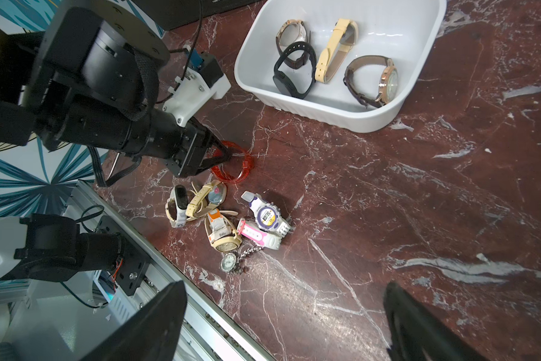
If the black watch at (282, 81) and the brown watch at (390, 78) were packed in a box in reverse order from how the photo shows them, which side would the brown watch at (390, 78) be on, left or right?
Answer: left
In a Ken Burns effect going from the black watch at (282, 81) to the brown watch at (390, 78), does the view drift right or left?
Answer: right
